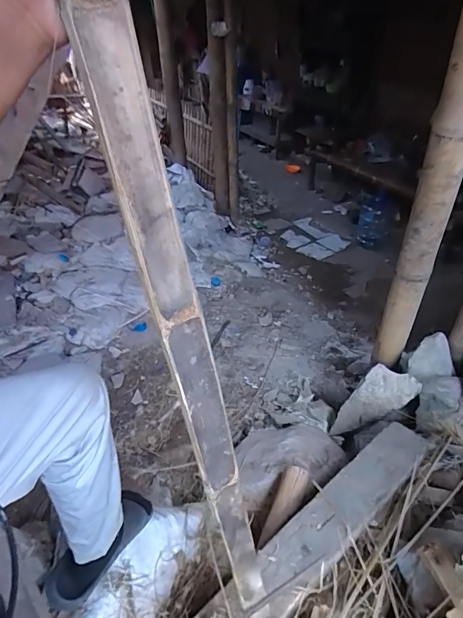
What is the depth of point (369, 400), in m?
1.283
